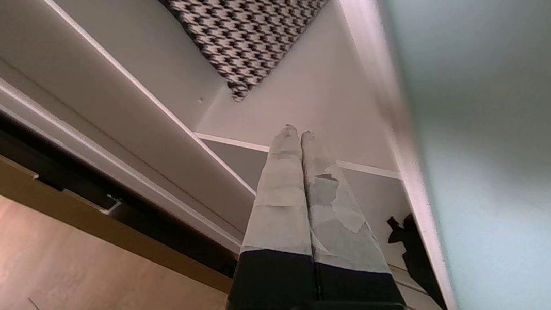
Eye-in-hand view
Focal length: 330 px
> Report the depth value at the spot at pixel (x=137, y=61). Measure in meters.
around 0.480 m
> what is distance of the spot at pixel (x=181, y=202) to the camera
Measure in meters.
around 0.608 m
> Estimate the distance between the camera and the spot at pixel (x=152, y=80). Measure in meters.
around 0.504 m
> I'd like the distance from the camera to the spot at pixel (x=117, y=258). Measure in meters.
around 1.299 m
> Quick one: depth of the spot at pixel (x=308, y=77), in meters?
around 0.537 m
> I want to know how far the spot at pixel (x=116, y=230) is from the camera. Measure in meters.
around 0.645 m
